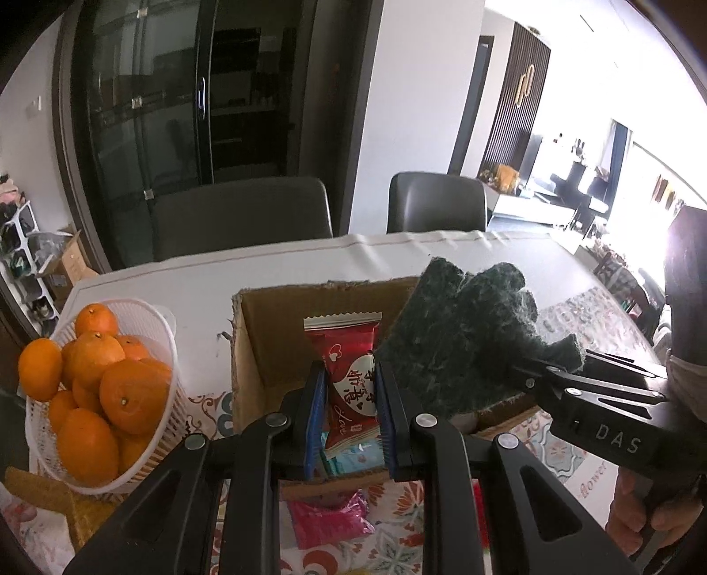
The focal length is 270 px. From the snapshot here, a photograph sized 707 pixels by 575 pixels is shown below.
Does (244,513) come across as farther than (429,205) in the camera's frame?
No

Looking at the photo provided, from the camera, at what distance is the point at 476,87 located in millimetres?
2009

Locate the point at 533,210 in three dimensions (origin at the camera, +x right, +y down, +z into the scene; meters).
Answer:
(2.085, -1.026, 2.460)

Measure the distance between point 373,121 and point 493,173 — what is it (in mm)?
1897

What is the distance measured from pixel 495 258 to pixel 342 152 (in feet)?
3.370

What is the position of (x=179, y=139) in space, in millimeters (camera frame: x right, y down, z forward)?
(-841, -794, 962)

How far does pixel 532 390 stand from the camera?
102 millimetres

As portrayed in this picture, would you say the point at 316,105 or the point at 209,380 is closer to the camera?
the point at 209,380

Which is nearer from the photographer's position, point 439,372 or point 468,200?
point 439,372

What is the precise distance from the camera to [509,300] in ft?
0.437

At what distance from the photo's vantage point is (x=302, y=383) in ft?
1.002

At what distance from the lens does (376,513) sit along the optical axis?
0.215 m

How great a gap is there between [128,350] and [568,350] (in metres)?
0.400

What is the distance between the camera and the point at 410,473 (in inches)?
2.55

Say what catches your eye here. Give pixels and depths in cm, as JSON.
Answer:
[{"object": "red snack packet", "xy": [351, 376], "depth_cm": 11.1}, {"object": "white basket", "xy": [155, 327], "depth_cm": 26.7}]

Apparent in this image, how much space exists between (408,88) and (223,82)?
2.413 metres

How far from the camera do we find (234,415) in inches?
5.23

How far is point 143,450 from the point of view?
0.162 meters
